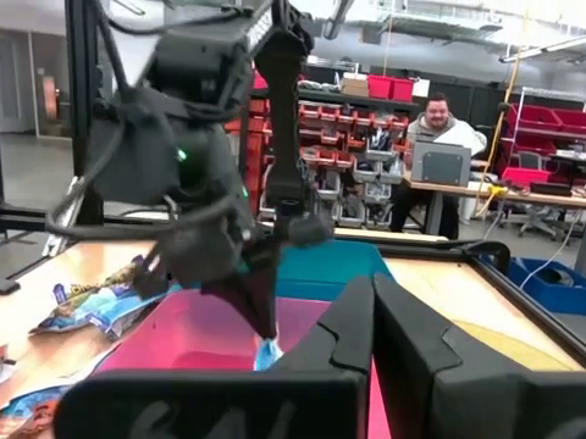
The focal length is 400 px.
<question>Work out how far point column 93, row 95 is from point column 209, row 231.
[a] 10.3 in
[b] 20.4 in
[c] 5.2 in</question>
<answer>b</answer>
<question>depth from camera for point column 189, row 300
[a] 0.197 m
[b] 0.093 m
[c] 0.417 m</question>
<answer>c</answer>
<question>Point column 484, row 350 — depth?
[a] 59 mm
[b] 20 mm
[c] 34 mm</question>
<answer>a</answer>
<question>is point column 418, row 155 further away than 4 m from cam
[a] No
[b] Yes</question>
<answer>a</answer>
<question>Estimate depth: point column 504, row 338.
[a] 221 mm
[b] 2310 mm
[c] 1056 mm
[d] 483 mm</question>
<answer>d</answer>
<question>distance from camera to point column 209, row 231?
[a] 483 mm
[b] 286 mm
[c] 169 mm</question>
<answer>b</answer>
